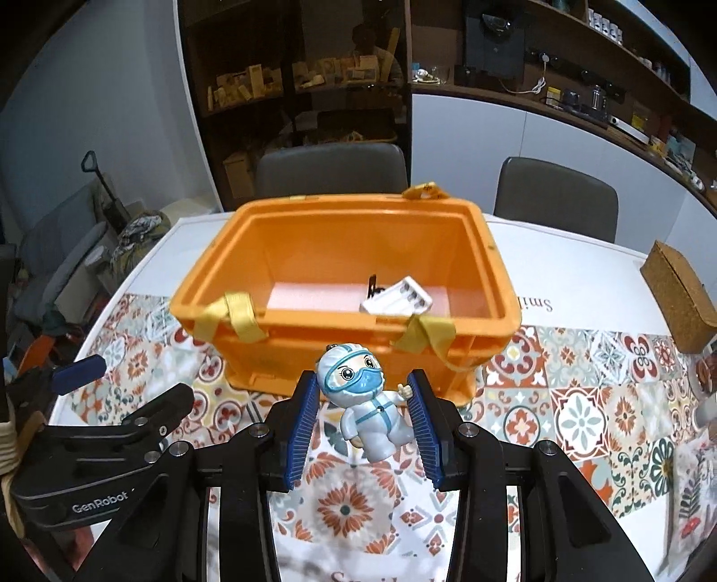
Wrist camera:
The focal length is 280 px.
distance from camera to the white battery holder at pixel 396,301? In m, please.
0.323
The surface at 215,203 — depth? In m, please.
1.276
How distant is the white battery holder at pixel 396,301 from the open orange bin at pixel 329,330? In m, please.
0.142
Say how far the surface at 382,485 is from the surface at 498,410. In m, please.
0.154
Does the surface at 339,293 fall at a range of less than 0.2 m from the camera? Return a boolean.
false
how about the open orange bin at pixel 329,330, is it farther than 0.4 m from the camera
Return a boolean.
false
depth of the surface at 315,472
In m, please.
0.244
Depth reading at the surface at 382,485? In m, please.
0.233
